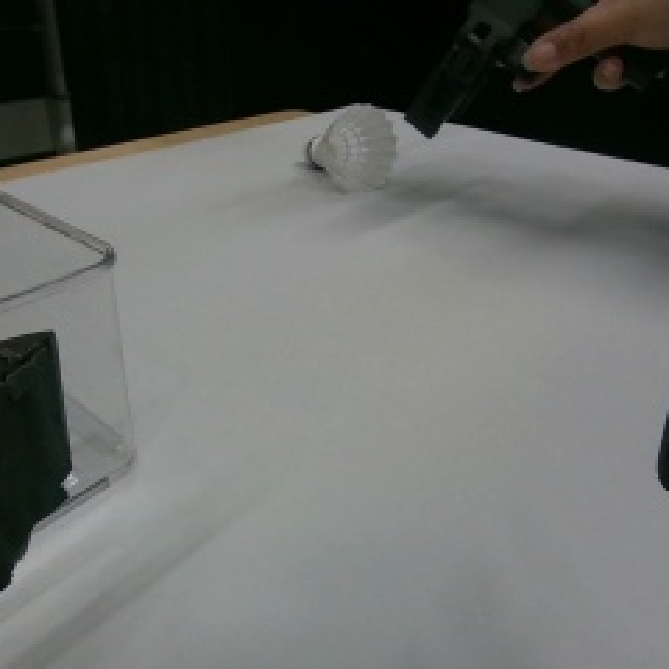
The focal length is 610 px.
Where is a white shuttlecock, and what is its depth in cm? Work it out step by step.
Location: (352, 149)
Endpoints: (335, 123), (385, 183)
Size in pixels = √((385 − 335)² + (183 − 123)²) = 78 px
Real size ≈ 6.0 cm
Distance from the camera = focal length × real size ÷ size in pixels = 610 × 6.0 ÷ 78 = 46.9 cm
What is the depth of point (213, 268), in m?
0.338
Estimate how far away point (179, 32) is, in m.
1.273
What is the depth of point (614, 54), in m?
0.375
